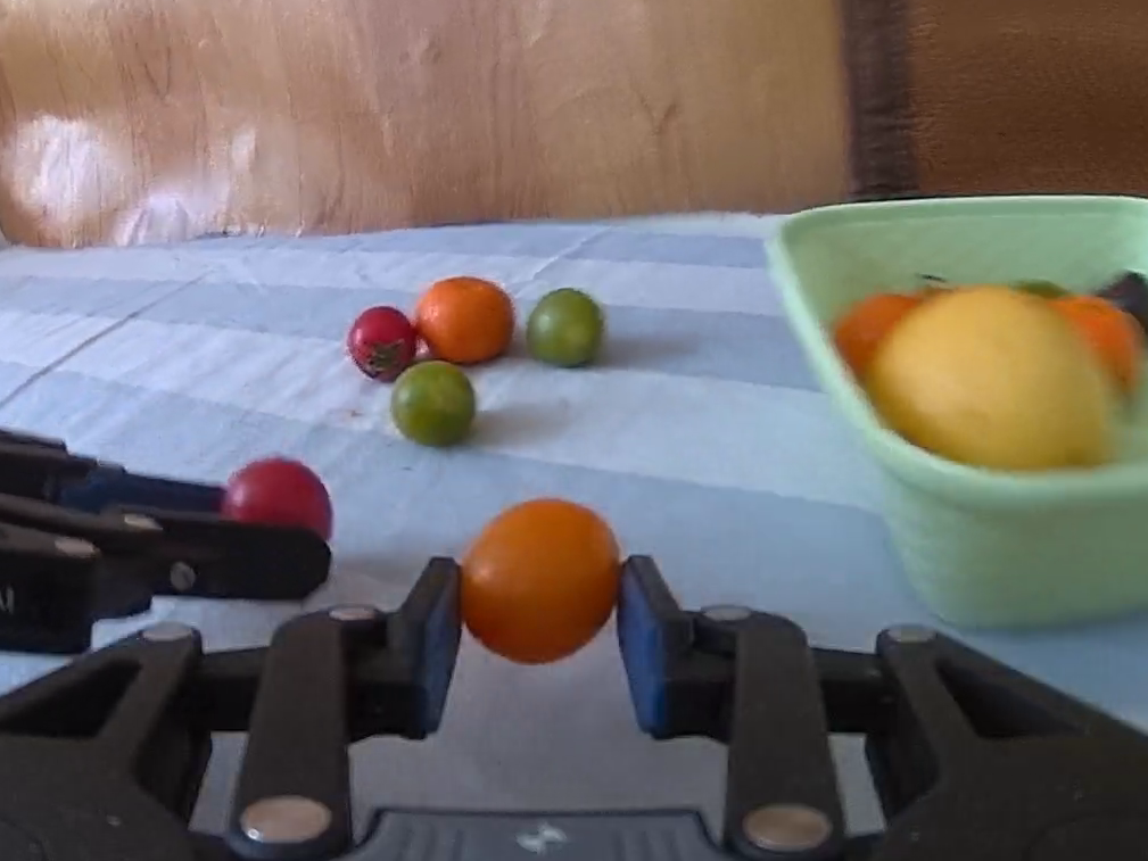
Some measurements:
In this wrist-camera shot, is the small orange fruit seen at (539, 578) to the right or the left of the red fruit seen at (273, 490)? Right.
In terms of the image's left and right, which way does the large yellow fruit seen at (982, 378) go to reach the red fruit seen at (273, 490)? Left.
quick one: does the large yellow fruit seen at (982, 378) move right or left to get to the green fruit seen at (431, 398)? Left.
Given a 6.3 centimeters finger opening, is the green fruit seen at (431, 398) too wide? No.
